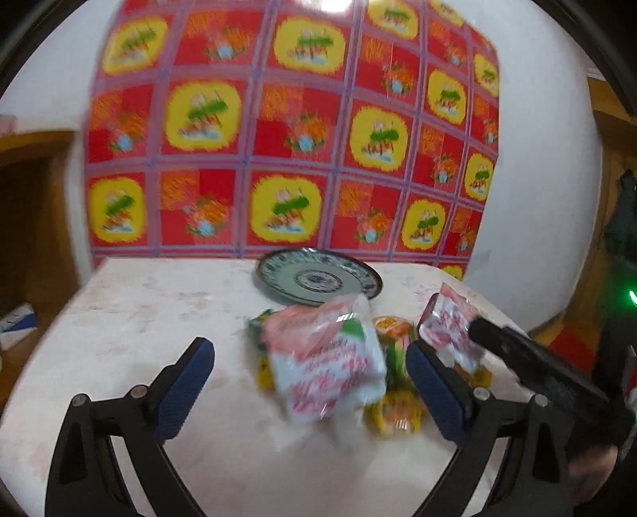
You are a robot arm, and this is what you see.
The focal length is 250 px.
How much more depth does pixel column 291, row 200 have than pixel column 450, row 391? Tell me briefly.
31.9 centimetres farther.
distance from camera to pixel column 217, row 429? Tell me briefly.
Looks like 13.0 centimetres.
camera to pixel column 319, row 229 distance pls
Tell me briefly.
Approximately 42.3 centimetres.
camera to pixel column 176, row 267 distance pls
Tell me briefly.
31.7 centimetres.
